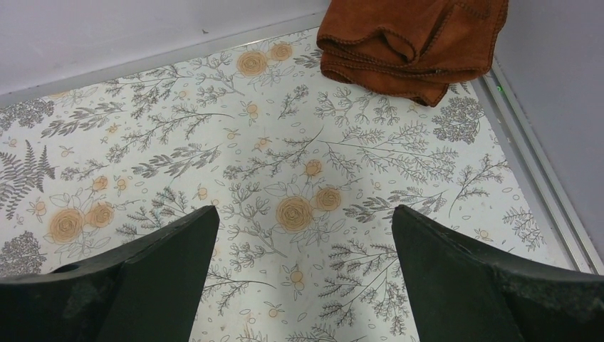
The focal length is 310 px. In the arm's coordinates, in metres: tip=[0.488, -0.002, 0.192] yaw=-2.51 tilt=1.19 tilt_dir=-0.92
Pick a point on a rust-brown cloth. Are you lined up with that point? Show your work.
Rust-brown cloth: pixel (405, 46)
Going straight down, the gripper lands at: (316, 246)
Offset right in the picture ~ 0.102 m
Offset up in the picture ~ 0.202 m
Picture right, in the arm's axes = (cos(yaw), sin(yaw)) = (cos(-2.51), sin(-2.51)) = (-0.807, -0.590)
Picture up, in the arm's axes = (-sin(yaw), cos(yaw)) = (0.590, -0.807)
Move = offset right * picture right + offset up * picture up = 0.102 * (-0.807, -0.590) + 0.202 * (0.590, -0.807) = (0.037, -0.223) m
Goal = tip + move = (0.488, -0.002) + (0.037, -0.223) = (0.525, -0.225) m
Length of the move = sqrt(0.037**2 + (-0.223)**2) = 0.226 m
Lined up (within 0.02 m)? 0.226 >= 0.02, so no
